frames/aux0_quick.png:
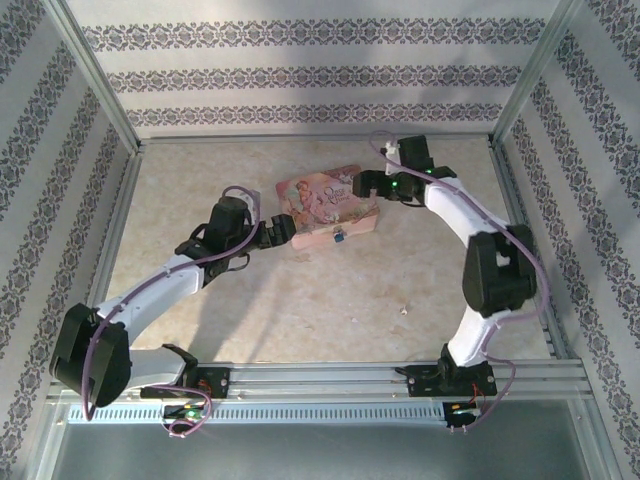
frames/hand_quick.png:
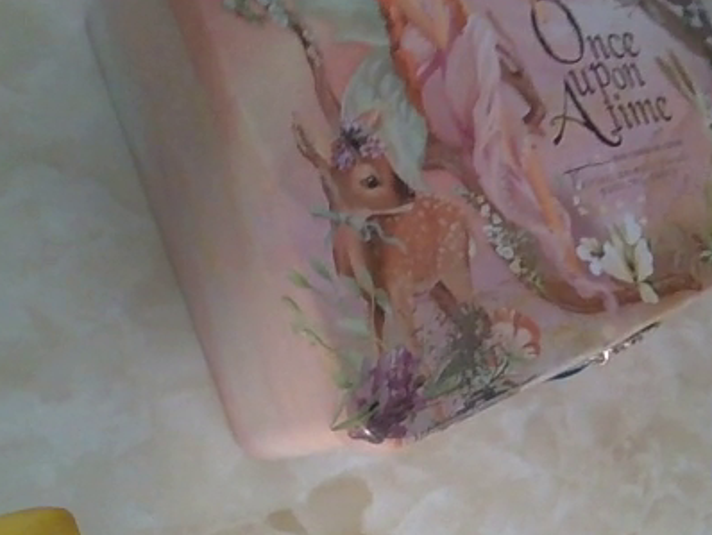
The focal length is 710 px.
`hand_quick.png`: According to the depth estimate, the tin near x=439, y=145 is 21 cm from the camera.
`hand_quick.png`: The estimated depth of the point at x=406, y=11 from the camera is 21 cm.
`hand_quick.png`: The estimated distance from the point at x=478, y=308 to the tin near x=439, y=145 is 5 cm.
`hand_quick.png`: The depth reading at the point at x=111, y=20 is 23 cm.
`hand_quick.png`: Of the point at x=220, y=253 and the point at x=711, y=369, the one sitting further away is the point at x=711, y=369.
